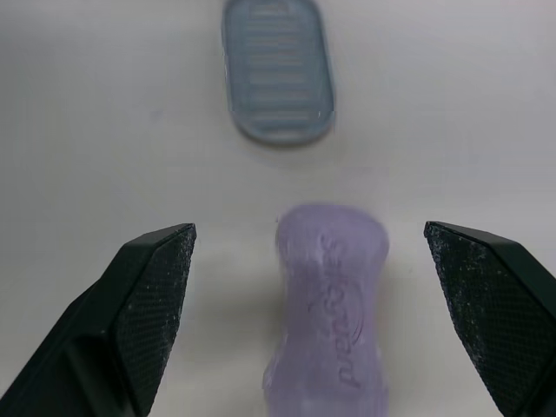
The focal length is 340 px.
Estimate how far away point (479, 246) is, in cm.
7.7
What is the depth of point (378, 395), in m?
0.122
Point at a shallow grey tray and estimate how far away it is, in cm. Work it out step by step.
Location: (281, 91)
Edge pixels: (226, 75), (329, 66)
Apparent span = √((329 − 226)² + (75 − 66)²) = 103 px
Actual span ≈ 5.7 cm
Depth = focal length × actual span ÷ apparent span = 340 × 5.7 ÷ 103 = 18.8 cm
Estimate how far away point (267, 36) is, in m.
0.191
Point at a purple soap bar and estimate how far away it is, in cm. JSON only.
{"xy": [323, 373], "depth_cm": 11.7}
